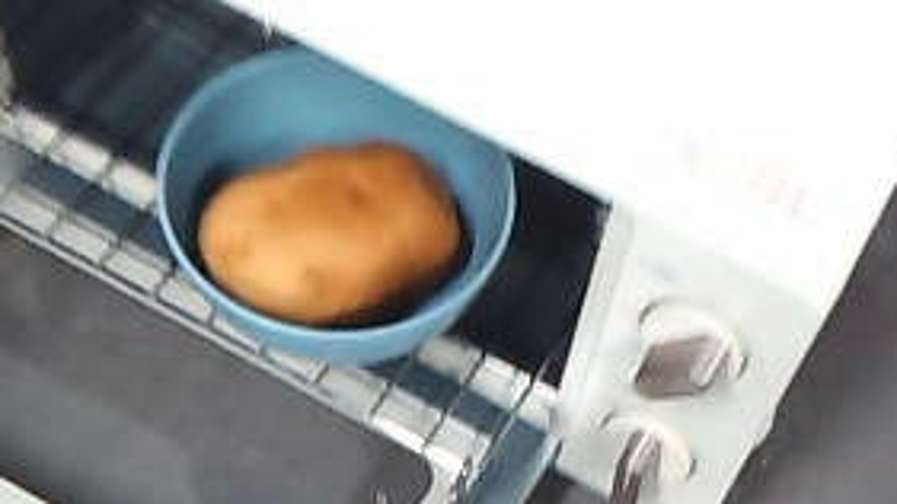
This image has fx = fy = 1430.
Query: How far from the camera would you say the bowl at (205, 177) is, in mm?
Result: About 505mm.
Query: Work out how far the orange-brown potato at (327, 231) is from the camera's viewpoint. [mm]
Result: About 470mm.
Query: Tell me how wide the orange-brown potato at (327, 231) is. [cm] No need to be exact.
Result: About 6cm.
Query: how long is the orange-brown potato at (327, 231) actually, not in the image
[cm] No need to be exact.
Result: About 9cm.
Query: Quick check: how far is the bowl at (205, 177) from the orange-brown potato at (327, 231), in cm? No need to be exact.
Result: About 6cm.
